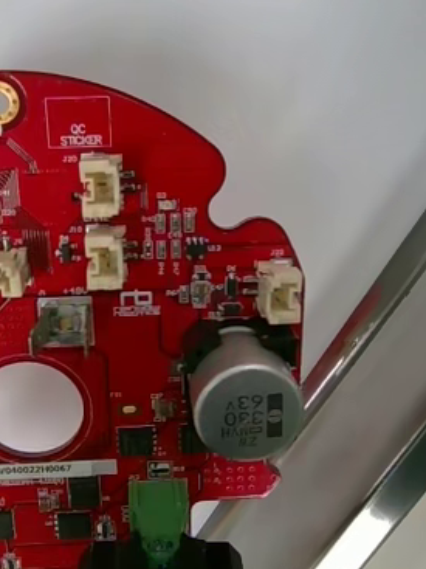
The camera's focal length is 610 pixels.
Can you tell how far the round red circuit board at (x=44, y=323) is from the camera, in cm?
About 10.1cm from the camera.
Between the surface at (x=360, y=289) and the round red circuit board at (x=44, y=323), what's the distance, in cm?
~7.9cm
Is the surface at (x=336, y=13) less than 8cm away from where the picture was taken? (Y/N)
N
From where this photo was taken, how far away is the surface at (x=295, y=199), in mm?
Maybe 140mm.
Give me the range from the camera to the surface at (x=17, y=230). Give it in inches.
Somewhere near 3.8in.
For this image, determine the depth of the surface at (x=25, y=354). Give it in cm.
Approximately 10.3cm.
